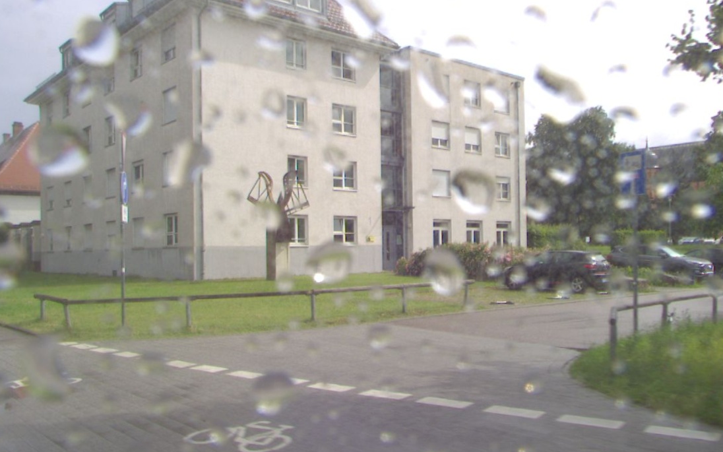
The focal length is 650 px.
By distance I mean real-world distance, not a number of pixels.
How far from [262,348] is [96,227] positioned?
3026 cm

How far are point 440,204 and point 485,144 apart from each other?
5.59 meters

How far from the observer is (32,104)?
46.0 metres

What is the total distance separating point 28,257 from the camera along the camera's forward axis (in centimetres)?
4941

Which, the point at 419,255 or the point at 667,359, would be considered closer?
the point at 667,359

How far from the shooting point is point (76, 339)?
11.7 metres

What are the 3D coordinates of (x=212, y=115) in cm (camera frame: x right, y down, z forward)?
(-641, -457, 2823)

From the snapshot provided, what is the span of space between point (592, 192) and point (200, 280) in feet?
180

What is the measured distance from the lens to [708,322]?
10.8 m

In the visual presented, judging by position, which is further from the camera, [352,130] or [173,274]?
[352,130]

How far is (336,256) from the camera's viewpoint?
32.3 metres

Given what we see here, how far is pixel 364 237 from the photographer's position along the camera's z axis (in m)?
33.5

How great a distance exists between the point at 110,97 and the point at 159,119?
6.93 m

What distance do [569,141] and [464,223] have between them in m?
42.1

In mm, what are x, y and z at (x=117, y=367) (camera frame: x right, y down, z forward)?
(-3216, 1801, 8629)

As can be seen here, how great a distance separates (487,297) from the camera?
2040 centimetres

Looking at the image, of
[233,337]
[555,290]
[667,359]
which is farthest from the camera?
[555,290]

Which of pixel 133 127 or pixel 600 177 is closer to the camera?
pixel 133 127

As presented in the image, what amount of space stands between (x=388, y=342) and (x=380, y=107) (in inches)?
982

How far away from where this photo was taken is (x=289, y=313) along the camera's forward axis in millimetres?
14946

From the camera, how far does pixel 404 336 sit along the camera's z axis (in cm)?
1138

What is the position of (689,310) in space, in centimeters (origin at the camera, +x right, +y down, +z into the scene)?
(553, 136, 1071)

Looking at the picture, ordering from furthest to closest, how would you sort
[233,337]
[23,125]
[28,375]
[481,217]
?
[23,125] → [481,217] → [233,337] → [28,375]
